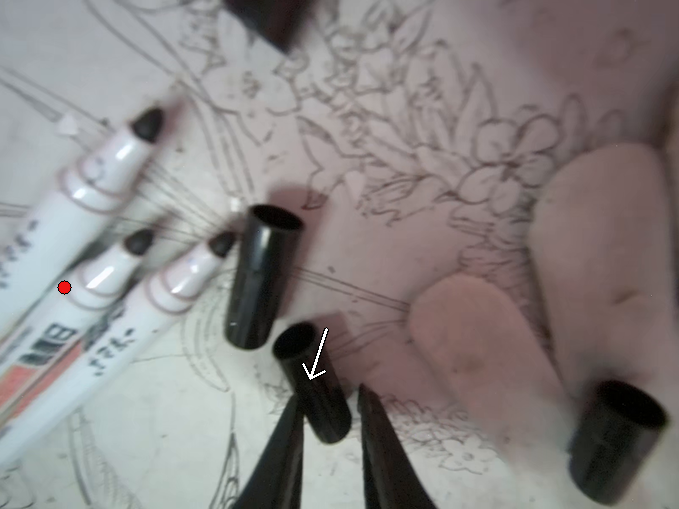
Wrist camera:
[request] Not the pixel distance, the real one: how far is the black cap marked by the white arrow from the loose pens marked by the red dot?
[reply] 6.7 cm
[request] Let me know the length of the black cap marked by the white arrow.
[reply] 4.0 cm
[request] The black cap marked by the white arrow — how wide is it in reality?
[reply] 1.3 cm
